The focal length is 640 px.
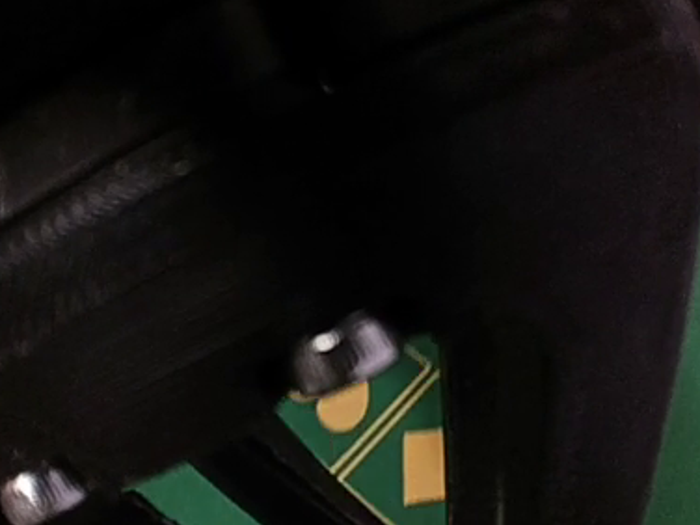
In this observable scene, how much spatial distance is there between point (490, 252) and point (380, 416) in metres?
0.19

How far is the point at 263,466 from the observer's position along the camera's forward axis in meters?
0.08

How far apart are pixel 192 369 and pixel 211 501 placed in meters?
0.17

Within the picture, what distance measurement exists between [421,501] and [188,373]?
0.18 meters

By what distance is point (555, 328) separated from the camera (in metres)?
0.04

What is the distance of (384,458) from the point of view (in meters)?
0.20

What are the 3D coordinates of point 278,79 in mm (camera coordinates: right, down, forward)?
(-4, -9, 32)

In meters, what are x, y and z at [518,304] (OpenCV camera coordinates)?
(0.009, 0.002, 0.035)

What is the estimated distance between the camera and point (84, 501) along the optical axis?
0.04m

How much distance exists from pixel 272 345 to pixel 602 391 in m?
0.02

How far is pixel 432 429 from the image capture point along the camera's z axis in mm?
211

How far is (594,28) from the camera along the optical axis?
0.094 ft

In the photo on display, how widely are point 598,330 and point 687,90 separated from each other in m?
0.01

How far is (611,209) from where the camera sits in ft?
0.10

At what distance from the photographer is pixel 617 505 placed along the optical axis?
0.04 meters

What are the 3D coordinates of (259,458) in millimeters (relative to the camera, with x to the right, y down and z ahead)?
(-12, 25, 79)

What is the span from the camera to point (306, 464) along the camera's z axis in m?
0.09
